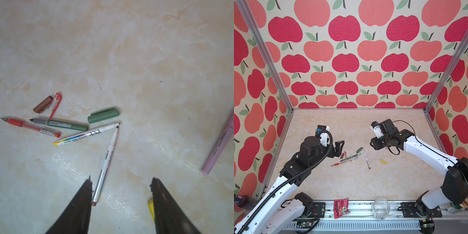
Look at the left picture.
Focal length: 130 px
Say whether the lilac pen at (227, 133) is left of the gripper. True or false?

False.

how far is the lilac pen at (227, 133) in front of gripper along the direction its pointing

Still 0.105 m.

